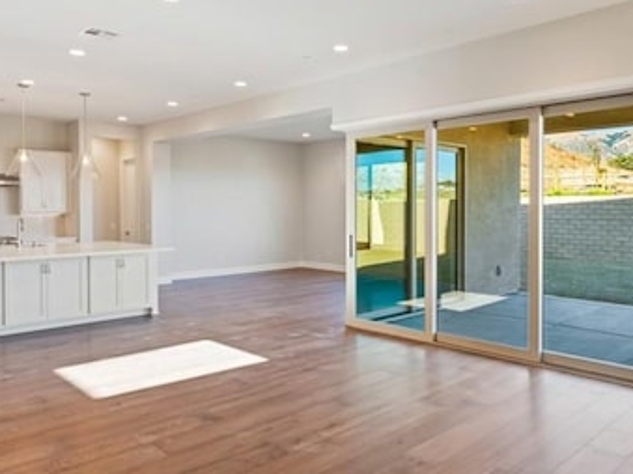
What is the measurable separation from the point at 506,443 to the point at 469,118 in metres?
3.16

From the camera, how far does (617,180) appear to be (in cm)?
457

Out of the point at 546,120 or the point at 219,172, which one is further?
the point at 219,172

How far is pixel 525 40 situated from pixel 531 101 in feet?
1.74

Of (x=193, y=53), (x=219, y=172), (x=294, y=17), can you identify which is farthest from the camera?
(x=219, y=172)

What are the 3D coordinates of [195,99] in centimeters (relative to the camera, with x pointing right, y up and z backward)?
(-174, 199, -808)

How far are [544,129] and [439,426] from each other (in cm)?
280

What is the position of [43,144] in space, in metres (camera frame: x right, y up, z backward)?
(-4.69, 1.61, -9.85)

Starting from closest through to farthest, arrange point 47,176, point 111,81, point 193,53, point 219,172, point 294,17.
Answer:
1. point 294,17
2. point 193,53
3. point 111,81
4. point 47,176
5. point 219,172

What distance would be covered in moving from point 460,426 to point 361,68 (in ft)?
13.2

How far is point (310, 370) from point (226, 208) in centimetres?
717

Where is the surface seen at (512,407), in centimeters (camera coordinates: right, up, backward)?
(138, -119, -387)

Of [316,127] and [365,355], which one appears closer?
[365,355]

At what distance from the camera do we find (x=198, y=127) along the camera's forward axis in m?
8.99

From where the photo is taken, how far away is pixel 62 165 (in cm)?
983

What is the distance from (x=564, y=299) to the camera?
4.92 metres

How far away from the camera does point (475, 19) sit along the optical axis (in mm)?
4483

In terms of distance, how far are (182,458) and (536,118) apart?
3.87 metres

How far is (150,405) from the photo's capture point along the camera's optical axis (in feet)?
13.4

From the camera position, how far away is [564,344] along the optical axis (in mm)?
4923

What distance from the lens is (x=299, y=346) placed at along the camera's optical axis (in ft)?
18.8

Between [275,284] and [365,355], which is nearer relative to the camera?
[365,355]

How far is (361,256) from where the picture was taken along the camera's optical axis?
650 centimetres
